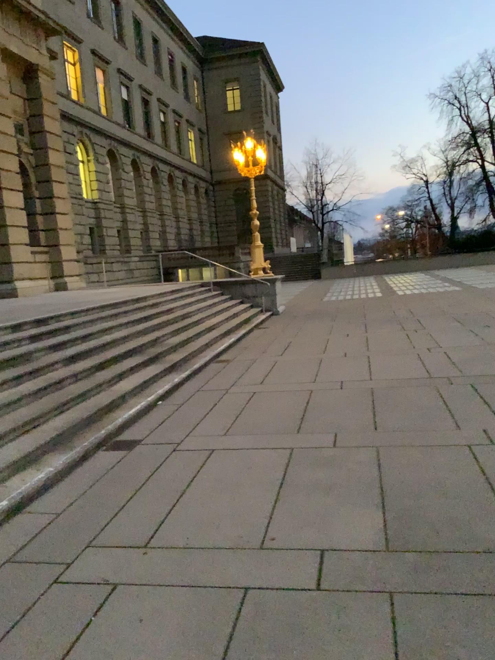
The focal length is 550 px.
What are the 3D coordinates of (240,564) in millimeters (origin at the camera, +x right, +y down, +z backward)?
(-37, 1373, -3115)

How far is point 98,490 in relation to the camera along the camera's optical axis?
4.33 metres

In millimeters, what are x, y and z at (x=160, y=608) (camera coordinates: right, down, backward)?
(-440, 1451, -2787)

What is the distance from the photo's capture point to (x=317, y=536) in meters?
3.35

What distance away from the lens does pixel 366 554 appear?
10.2ft

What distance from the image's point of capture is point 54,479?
14.9 ft

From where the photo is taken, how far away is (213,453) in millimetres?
4902

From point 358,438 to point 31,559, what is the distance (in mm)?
2826

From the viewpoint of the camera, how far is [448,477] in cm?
397

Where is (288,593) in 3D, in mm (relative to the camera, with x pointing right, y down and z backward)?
(217, 1385, -2812)

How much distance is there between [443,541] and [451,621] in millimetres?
703

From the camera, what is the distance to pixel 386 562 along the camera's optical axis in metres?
3.00

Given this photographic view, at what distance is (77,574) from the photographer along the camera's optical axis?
10.3 ft

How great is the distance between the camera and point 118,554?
334 cm
